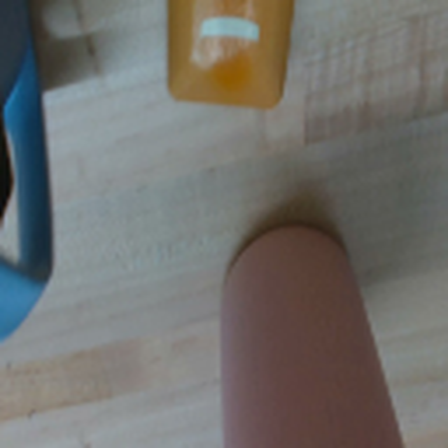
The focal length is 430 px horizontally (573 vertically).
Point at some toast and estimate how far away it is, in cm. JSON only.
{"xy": [229, 50], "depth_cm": 14.5}
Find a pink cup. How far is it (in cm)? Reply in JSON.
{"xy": [313, 341], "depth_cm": 16.2}
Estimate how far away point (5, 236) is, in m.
0.198
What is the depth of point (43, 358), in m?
0.239
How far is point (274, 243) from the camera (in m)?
0.195
